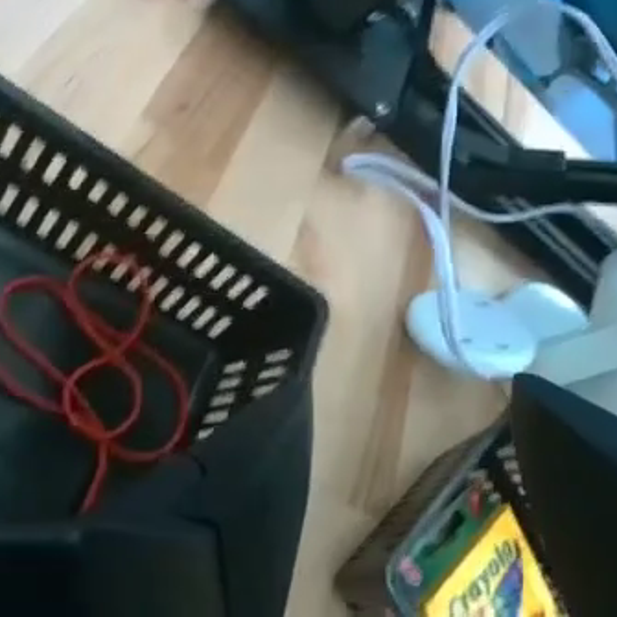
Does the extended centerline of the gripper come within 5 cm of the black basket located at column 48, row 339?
no

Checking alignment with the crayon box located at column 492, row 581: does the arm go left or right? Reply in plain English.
Right, that's it.

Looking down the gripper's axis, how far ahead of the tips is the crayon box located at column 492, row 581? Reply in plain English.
Something like 9.3 cm.

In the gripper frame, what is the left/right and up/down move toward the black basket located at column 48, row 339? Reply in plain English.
Go 11.6 cm left and 2.7 cm down.

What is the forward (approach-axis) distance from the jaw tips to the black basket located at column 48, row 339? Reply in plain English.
8.3 cm or so.

